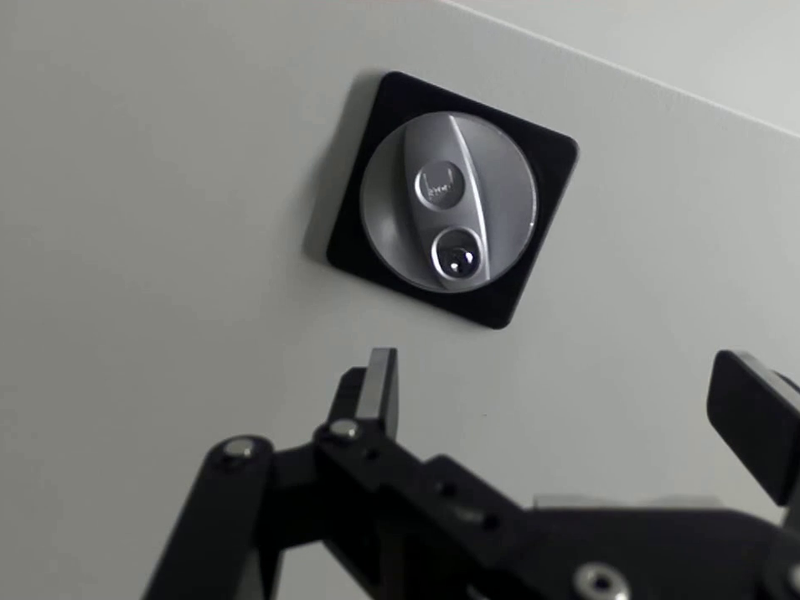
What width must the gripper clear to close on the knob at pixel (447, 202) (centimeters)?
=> Roughly 8cm.
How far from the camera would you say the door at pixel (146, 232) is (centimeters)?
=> Roughly 28cm.
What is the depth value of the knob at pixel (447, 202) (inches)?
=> Roughly 10in.
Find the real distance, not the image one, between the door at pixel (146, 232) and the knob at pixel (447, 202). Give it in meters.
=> Roughly 0.15m.
